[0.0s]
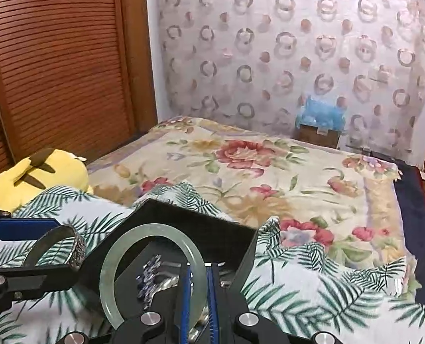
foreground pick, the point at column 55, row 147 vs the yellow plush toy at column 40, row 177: the yellow plush toy at column 40, row 177
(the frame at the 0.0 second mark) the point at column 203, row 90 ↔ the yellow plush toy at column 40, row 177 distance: 174 cm
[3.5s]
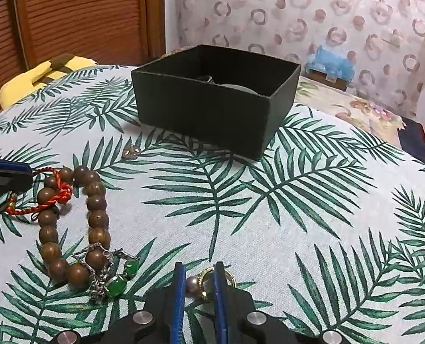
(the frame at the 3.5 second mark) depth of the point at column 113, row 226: 15 cm
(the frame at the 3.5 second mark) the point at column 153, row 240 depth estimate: 14 cm
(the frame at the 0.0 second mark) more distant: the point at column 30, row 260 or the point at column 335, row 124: the point at column 335, row 124
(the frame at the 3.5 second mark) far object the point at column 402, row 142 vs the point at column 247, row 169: the point at column 402, row 142
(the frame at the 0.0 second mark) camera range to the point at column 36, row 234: 15 cm
